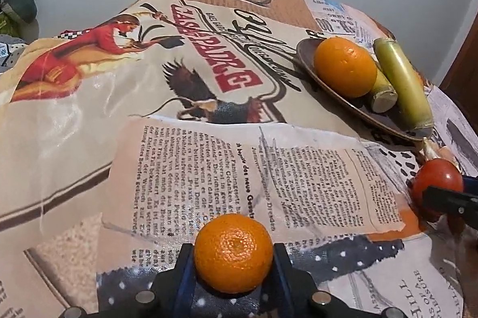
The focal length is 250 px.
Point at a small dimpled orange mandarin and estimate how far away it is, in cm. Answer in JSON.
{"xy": [233, 247], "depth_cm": 10.0}
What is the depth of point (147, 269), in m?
0.117
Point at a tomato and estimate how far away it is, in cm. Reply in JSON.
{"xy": [437, 172], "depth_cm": 15.1}
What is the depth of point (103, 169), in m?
0.147
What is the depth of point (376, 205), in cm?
16.2
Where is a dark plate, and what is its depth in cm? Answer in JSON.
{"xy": [392, 121], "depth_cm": 23.0}
